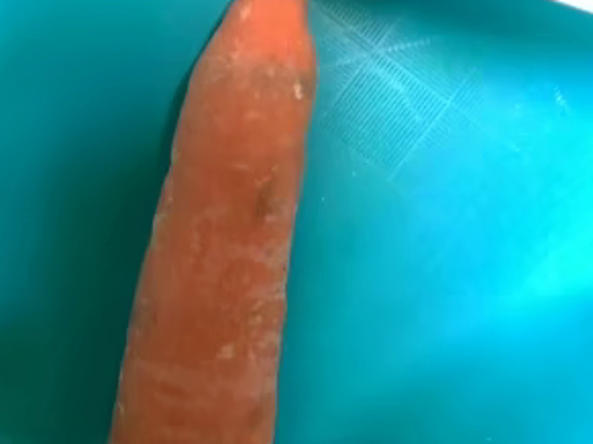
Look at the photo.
### How distant is the teal tray at column 483, row 271 from the spot at column 206, row 131? (Unit: mm) No need to be exact. Digits only.
46

### What's the distance to the spot at column 294, row 394 from the camera position? (Unit: mm) No need to be exact. Digits only.
103

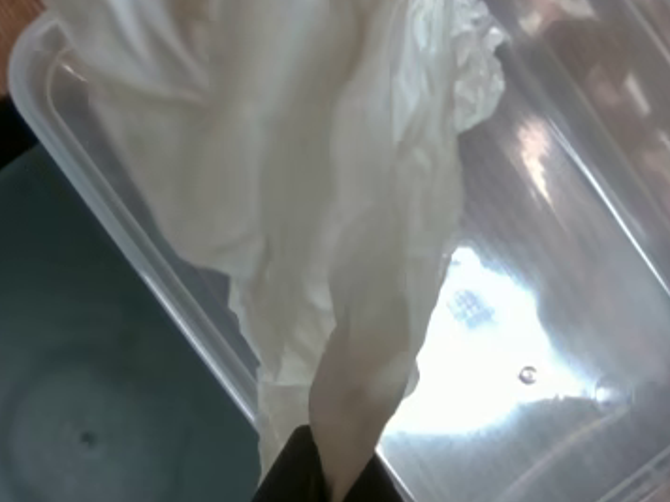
### How distant is the spot at column 492, row 307 from the black tray at column 12, row 392? (Unit: mm) No need to be exact. Digits only.
227

### What's the distance to the black tray at column 12, row 392 from the camera position? (Unit: mm) No need to be exact. Digits only.
281

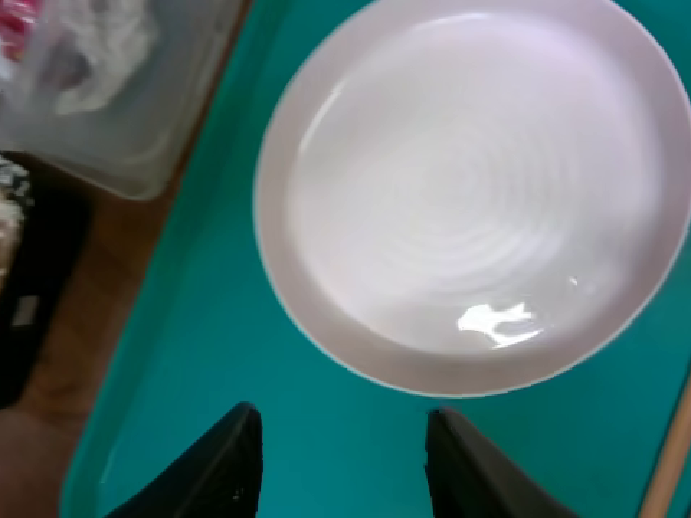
### How distant is the spot at column 632, row 469 from the spot at column 493, row 28? (Unit: mm) No need to be exact. Digits only.
194

### What's the distance to the round white plate at column 477, row 187 from the camera position? (Unit: mm) No need to be exact. Digits only.
211

